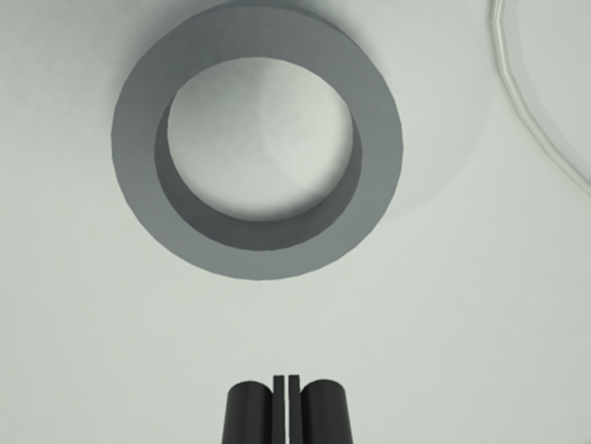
Is my hand nearer to the point at [508, 377] or to the roll of tape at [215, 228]?
Options: the point at [508, 377] | the roll of tape
Answer:
the roll of tape
how far is the point at [488, 317] off the gripper centerline, left or right?
Options: right by 10.7 cm | left by 10.7 cm
Answer:
right by 10.7 cm
Please say distance from gripper finger tip until the point at [211, 331].
Options: 23.5 cm | 14.9 cm | 37.0 cm | 58.3 cm
Answer:
14.9 cm
Determine the axial distance between the fingertips and the point at [488, 317].
Options: 5.7 cm | 11.9 cm | 2.7 cm | 1.3 cm
Answer:
11.9 cm
